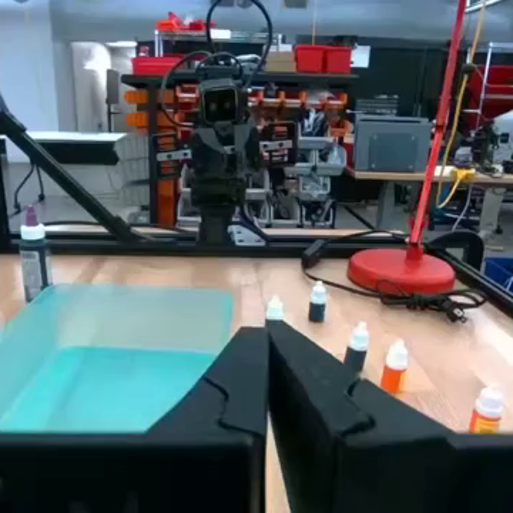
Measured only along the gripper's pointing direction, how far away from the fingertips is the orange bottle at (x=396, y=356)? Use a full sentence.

The gripper's remaining advance to be level with the orange bottle at (x=396, y=356) is 253 millimeters.

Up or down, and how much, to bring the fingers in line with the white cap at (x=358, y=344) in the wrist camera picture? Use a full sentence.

According to the wrist camera, the white cap at (x=358, y=344) sits relative to the claw's center line at 171 millimeters down.

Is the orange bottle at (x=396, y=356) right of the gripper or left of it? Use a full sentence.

From the hand's current position, the orange bottle at (x=396, y=356) is to the right.

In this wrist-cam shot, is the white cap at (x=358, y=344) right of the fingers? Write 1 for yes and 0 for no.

1

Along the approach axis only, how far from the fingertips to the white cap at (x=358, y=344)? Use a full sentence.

Along the tool axis, the white cap at (x=358, y=344) sits beyond the tool tip by 282 millimeters.

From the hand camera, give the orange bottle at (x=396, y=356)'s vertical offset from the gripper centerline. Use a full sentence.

In the tool frame, the up-or-down offset from the tool line to the orange bottle at (x=396, y=356) is 166 millimeters down.

